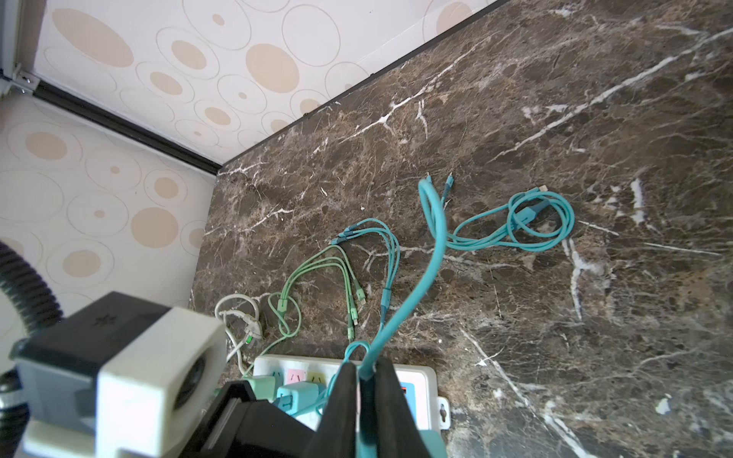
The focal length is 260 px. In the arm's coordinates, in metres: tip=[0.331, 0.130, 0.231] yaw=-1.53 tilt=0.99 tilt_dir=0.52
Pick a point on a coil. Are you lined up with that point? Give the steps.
Coil: at (531, 226)
Spot straight below the gripper: (491, 351)
Gap right in the image ~ 0.059 m
Gap up in the image ~ 0.116 m
Image right, in the arm's axes = (cos(yaw), sin(yaw)) = (cos(-1.53), sin(-1.53)) = (0.041, -0.999)
Image up, in the arm's axes = (-sin(yaw), cos(yaw)) = (0.999, 0.041)
Move = gap right * image right + gap up * image up = 0.059 * (0.041, -0.999) + 0.116 * (0.999, 0.041) = (0.118, -0.054) m
Target = tip + move = (0.331, 0.130) + (0.118, -0.054) = (0.449, 0.076) m
Length of the move = sqrt(0.118**2 + (-0.054)**2) = 0.130 m
Lined up (within 0.02 m)? 0.130 >= 0.02, so no
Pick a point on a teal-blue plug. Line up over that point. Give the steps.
Teal-blue plug: at (296, 396)
Spot straight below the gripper: (491, 351)
Gap right in the image ~ -0.199 m
Gap up in the image ~ -0.048 m
Image right, in the arm's axes = (cos(yaw), sin(yaw)) = (cos(-1.53), sin(-1.53)) = (0.041, -0.999)
Image up, in the arm's axes = (-sin(yaw), cos(yaw)) = (0.999, 0.041)
Move = gap right * image right + gap up * image up = -0.199 * (0.041, -0.999) + (-0.048) * (0.999, 0.041) = (-0.056, 0.197) m
Target = tip + move = (0.331, 0.130) + (-0.056, 0.197) = (0.275, 0.327) m
Length of the move = sqrt((-0.056)**2 + 0.197**2) = 0.205 m
Lined up before moving (within 0.02 m)? 0.205 >= 0.02, so no
